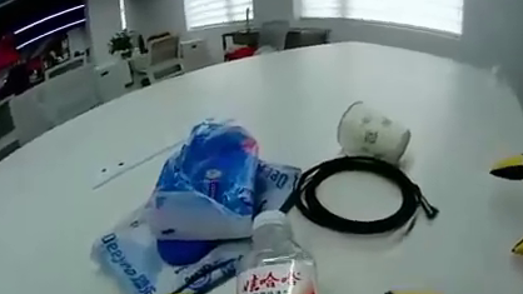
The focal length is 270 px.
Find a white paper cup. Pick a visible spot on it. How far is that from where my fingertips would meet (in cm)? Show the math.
Where the fingertips would meet: at (297, 272), depth ≈ 12.4 cm
White paper cup: at (367, 130), depth ≈ 33.2 cm
Ahead = object depth − fingertip depth = 33.2 − 12.4 = 20.8 cm
Right of the fingertips ≈ 8.6 cm
Down from the fingertips ≈ -10.1 cm
Total distance = √(ahead² + right² + down²) = √(20.8² + 8.6² + (-10.1)²) = 24.7 cm
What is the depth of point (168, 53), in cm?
251.2
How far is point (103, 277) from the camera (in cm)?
19.1
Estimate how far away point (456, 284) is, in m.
0.19
